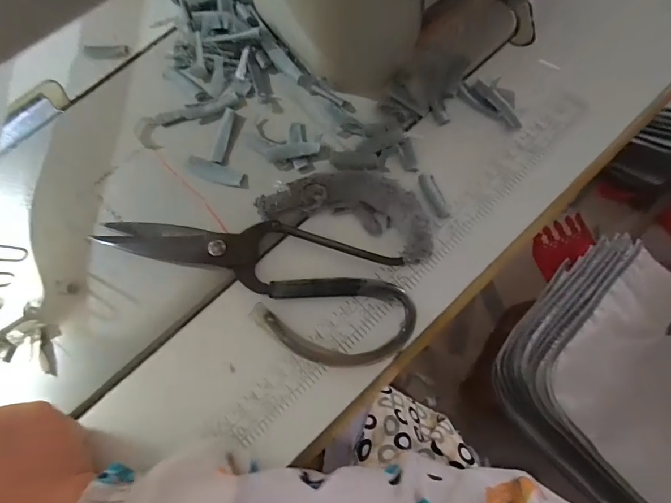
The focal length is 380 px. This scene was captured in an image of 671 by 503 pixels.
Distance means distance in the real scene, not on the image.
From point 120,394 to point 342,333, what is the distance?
136 millimetres

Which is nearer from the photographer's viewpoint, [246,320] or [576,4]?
[246,320]

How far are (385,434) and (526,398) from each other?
221 millimetres

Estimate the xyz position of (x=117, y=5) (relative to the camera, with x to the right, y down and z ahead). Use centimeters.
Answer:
(-16.5, -18.6, 28.8)

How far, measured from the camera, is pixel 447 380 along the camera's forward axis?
2.933ft

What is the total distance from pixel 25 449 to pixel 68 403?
1.97 inches

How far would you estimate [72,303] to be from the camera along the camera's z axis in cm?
23.4

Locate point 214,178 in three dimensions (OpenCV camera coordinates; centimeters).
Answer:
(-8.1, -4.9, 25.3)

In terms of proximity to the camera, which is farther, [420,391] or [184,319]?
[420,391]

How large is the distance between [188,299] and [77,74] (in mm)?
192

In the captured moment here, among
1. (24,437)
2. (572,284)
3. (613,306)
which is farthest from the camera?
(572,284)

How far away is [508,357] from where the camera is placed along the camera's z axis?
51.6 centimetres

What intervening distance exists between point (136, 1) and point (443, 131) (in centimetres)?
25.3

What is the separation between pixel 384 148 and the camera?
24.9 cm

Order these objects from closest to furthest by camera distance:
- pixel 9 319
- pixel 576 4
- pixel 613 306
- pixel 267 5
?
1. pixel 9 319
2. pixel 267 5
3. pixel 613 306
4. pixel 576 4

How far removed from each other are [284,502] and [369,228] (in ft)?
0.499

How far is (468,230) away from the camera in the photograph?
0.241 m

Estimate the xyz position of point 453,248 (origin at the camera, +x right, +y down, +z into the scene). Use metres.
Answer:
(0.074, -0.002, 0.238)

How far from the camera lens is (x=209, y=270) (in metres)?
0.233

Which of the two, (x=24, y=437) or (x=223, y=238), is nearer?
(x=24, y=437)

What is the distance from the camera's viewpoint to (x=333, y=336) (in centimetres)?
22.7

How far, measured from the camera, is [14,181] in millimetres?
255

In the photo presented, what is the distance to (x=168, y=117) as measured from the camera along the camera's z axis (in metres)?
0.264
